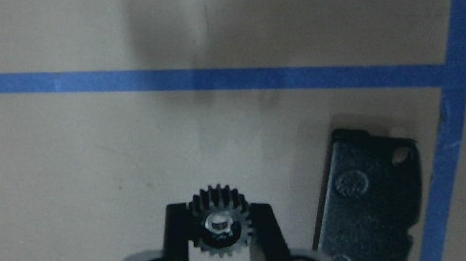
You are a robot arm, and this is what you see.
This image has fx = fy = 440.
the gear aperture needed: 1.8 cm
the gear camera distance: 14.7 cm
